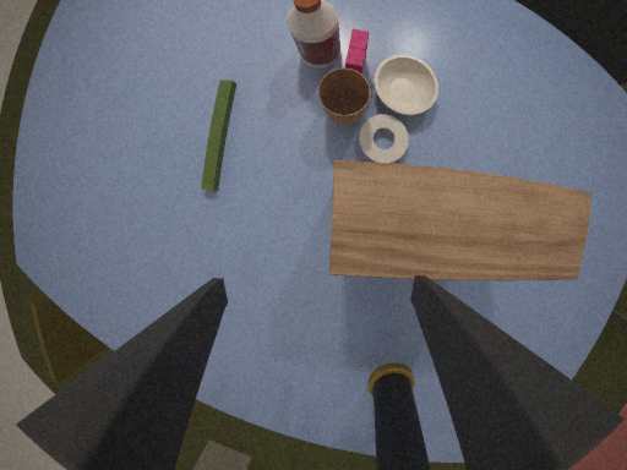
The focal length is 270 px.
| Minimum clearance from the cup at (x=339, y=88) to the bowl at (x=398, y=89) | 1.8 centimetres |
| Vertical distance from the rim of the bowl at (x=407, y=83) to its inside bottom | 3.2 centimetres |
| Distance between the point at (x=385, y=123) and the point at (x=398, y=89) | 6.4 centimetres |
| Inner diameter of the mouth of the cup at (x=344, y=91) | 6.1 centimetres |
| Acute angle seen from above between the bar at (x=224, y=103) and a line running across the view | 80° |
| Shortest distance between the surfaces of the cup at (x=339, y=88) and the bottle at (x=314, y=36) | 4.4 centimetres |
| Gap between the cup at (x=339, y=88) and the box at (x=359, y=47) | 0.6 centimetres |
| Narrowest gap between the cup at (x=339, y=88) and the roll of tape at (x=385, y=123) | 0.9 centimetres |
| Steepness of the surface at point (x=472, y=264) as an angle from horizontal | 0° |
